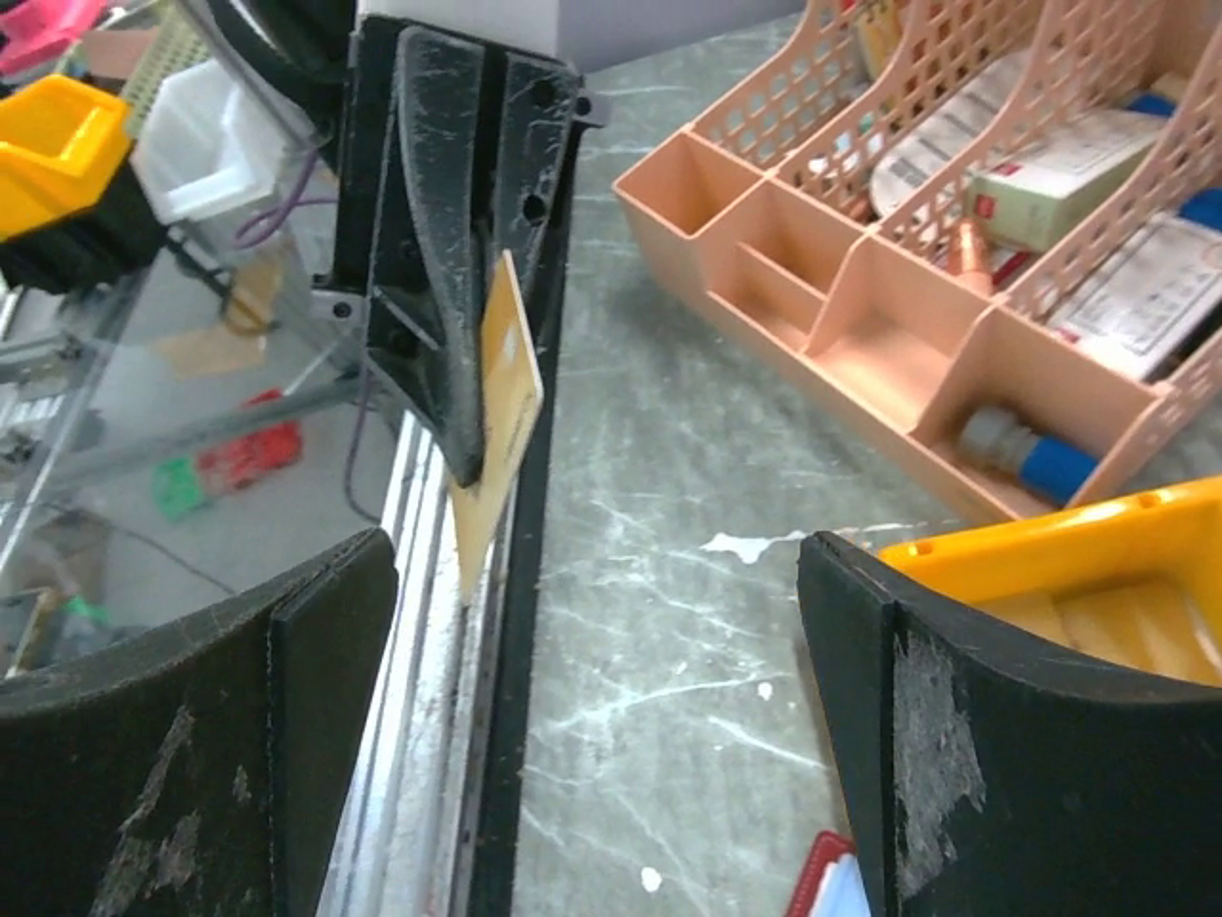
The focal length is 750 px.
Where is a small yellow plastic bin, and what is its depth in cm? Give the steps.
Location: (65, 144)
Edges: (65, 77), (65, 214)
Span in pixels = 214 - 77 = 137 px
Real span ≈ 13.7 cm
Distance from the camera = focal length * real span / span in pixels = 750 * 13.7 / 137 = 75.0 cm
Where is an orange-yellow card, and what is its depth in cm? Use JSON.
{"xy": [506, 348], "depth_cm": 17.6}
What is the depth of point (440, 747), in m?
0.427
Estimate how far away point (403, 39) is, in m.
0.196
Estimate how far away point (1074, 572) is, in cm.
33.9
